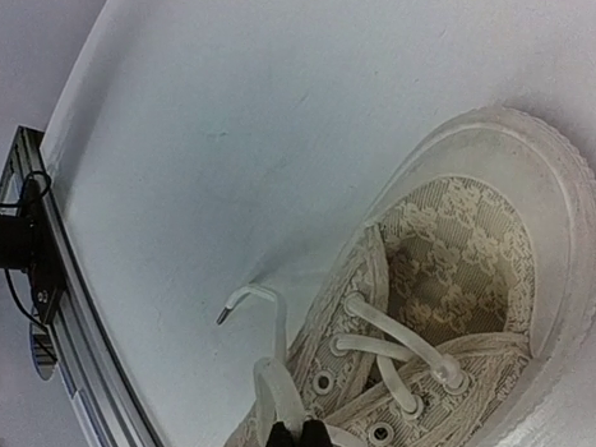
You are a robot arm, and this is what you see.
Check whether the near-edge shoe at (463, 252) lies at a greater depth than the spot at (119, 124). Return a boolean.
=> False
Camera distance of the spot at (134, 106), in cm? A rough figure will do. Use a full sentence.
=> The spot at (134, 106) has a depth from the camera of 38 centimeters.
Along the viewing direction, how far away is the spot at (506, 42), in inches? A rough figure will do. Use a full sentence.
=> Seen from the camera, the spot at (506, 42) lies at a depth of 7 inches.
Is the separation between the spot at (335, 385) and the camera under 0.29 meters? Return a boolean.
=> True
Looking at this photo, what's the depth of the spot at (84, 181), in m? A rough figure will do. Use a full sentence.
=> Along the camera's viewing axis, the spot at (84, 181) is 0.43 meters out.
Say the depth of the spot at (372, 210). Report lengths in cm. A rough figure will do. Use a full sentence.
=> The spot at (372, 210) has a depth from the camera of 16 centimeters.
